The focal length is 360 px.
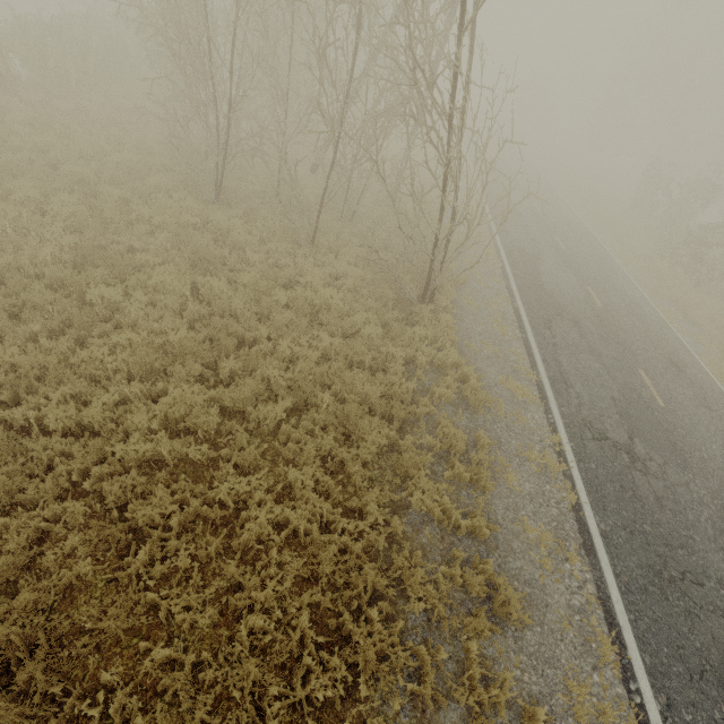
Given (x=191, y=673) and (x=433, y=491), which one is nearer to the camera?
(x=191, y=673)

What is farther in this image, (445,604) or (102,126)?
(102,126)

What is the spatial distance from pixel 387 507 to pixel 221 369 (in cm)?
409

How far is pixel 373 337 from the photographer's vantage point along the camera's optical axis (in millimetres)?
8406

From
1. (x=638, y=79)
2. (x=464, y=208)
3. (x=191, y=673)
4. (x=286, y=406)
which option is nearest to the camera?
(x=191, y=673)

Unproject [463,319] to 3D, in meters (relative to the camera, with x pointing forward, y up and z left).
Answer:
(10.99, 1.29, -3.07)

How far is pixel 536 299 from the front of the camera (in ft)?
42.4

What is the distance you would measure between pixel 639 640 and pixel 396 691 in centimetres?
398

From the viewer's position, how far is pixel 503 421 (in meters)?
8.38

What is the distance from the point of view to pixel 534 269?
14.7 m

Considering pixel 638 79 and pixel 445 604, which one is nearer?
pixel 445 604

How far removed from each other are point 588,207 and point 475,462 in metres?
27.5

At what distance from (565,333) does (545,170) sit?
27511mm

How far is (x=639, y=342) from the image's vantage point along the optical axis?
498 inches

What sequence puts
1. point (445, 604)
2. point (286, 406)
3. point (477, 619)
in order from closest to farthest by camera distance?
point (477, 619) → point (445, 604) → point (286, 406)

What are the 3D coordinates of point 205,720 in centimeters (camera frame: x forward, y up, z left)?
(394, -390, 171)

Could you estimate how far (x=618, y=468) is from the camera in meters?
8.01

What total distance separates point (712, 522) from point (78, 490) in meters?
11.8

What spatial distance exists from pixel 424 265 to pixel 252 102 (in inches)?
536

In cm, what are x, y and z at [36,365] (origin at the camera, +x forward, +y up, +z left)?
(613, -7, 551)

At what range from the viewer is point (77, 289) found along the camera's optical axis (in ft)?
23.7

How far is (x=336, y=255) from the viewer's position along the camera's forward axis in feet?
39.2
